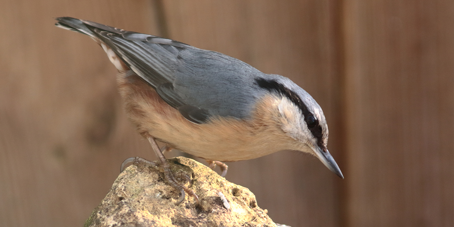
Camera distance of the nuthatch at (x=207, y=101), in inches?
approximately 8.3 in
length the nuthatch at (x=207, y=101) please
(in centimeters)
approximately 13.5 cm
